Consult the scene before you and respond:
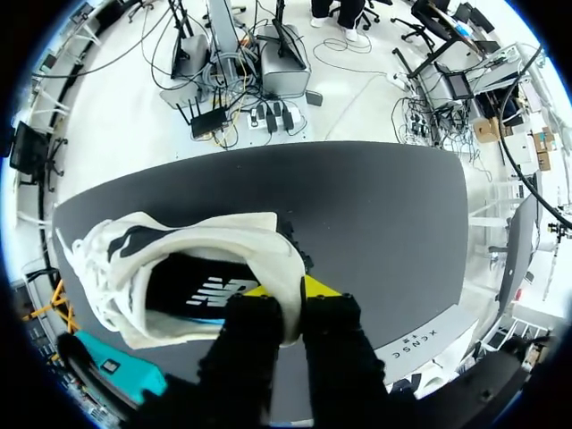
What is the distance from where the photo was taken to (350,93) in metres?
1.074

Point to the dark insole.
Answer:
(210, 290)

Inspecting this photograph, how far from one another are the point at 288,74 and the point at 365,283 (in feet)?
2.894

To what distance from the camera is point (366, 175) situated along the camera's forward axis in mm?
279

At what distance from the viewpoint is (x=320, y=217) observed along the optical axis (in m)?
0.271

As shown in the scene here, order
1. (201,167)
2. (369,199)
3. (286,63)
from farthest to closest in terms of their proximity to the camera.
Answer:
1. (286,63)
2. (369,199)
3. (201,167)

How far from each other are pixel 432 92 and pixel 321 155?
5.204 feet

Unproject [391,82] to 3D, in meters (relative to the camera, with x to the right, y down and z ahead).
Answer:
(0.827, -1.038, 1.103)

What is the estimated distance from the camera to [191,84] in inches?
26.22

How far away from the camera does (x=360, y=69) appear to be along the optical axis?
1083 millimetres

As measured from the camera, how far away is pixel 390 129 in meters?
1.106

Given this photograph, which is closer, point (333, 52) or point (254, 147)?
point (254, 147)

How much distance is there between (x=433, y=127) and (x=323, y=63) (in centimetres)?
101.5

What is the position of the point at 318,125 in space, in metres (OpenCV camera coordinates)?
(0.172, -0.513, 1.053)

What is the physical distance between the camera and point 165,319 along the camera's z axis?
9.7cm

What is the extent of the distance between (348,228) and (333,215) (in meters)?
0.030

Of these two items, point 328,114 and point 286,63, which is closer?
point 286,63

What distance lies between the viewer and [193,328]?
10.0cm
